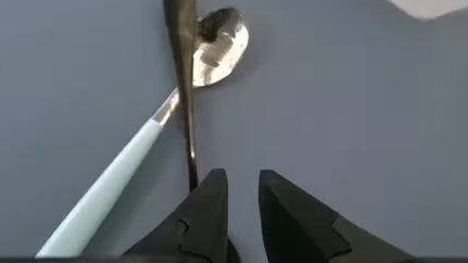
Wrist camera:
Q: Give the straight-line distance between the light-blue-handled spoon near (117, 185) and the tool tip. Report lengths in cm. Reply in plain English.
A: It's 8.2 cm.
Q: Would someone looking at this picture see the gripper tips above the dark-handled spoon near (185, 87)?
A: No.
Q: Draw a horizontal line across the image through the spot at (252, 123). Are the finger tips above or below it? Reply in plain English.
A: The finger tips appear below the spot at (252, 123) in the image.
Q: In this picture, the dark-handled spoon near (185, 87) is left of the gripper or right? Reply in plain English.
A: It's left for the dark-handled spoon near (185, 87).
